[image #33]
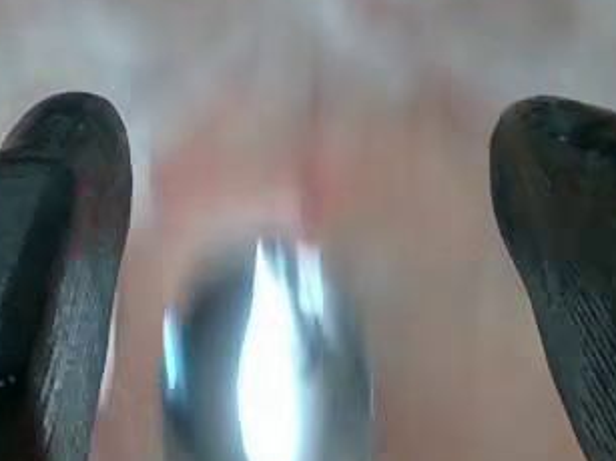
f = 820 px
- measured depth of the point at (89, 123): 8 centimetres
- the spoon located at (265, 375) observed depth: 16 centimetres
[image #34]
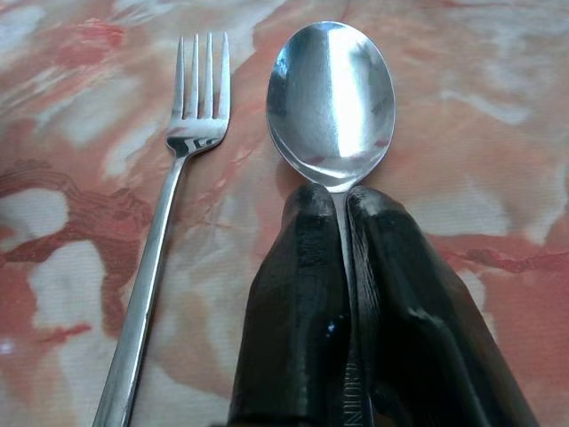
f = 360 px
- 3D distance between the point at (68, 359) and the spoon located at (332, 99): 11 centimetres
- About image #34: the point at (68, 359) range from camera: 10 centimetres
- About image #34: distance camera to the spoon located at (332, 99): 12 centimetres
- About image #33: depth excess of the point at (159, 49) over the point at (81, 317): 17 centimetres
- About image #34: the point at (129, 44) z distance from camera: 18 centimetres
